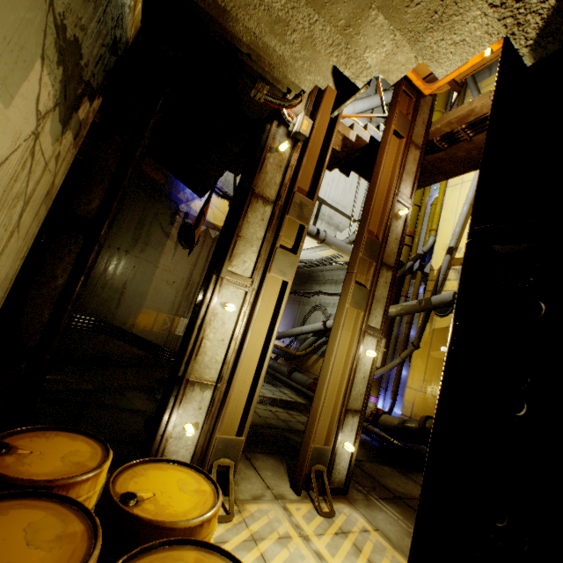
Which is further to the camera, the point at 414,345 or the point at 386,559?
the point at 414,345

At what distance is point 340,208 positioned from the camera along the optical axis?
506 inches

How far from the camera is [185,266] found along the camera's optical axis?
8.86 meters

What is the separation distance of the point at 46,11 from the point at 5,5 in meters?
0.44

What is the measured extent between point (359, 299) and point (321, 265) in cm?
1132

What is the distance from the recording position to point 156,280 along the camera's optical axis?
8008 mm

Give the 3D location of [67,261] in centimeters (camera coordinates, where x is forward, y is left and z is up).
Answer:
(334, 254, 23)

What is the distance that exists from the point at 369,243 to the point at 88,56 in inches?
190

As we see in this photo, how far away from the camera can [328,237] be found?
11.7 metres

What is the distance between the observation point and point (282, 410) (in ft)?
32.3

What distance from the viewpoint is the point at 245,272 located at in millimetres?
4422

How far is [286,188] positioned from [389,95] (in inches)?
450

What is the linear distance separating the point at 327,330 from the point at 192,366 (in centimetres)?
1158

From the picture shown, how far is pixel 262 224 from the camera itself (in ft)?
15.0

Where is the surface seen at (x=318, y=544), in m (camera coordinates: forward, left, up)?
(3.70, -0.49, -3.45)

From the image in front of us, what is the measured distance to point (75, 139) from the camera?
3141 mm

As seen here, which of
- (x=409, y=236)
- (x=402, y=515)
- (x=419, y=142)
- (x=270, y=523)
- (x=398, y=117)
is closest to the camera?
(x=270, y=523)

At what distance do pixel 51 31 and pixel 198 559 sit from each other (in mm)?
3448

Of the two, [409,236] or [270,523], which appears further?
[409,236]

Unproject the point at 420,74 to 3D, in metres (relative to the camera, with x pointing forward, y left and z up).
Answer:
(5.96, -2.95, 4.38)

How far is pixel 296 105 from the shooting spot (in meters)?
3.58

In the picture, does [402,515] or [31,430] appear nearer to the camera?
[31,430]

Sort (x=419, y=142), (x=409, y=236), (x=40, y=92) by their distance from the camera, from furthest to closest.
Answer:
(x=409, y=236) → (x=419, y=142) → (x=40, y=92)
